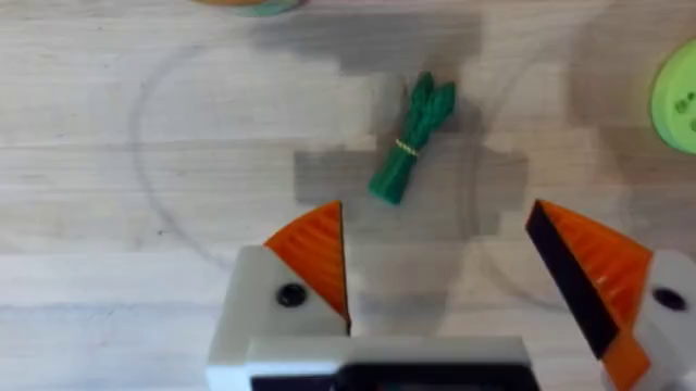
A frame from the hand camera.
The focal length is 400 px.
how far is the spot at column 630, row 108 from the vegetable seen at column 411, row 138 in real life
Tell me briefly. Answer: About 17.4 cm.
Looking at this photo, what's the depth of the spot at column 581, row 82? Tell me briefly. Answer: Its depth is about 30.1 cm.
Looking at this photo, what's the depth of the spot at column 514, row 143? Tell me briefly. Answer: Roughly 31.3 cm from the viewpoint.
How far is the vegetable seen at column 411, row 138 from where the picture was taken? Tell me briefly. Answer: Somewhere near 28.9 cm.
